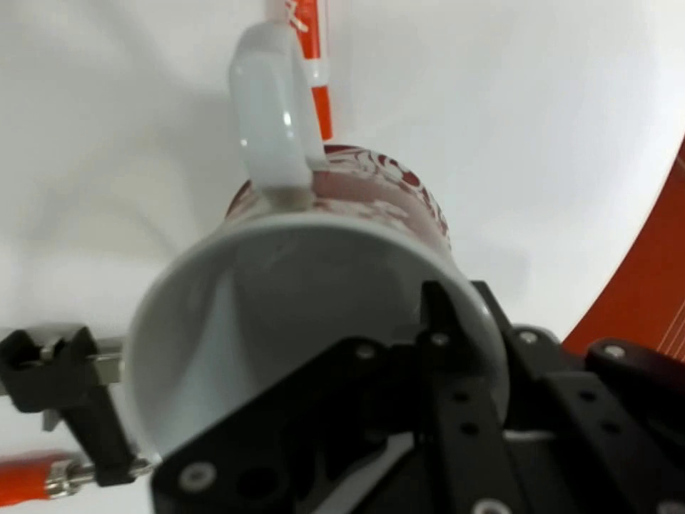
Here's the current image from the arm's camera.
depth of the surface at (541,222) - 0.27 meters
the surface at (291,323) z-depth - 0.21 meters
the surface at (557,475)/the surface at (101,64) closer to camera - The surface at (557,475)
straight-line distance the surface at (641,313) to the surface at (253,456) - 0.67 meters
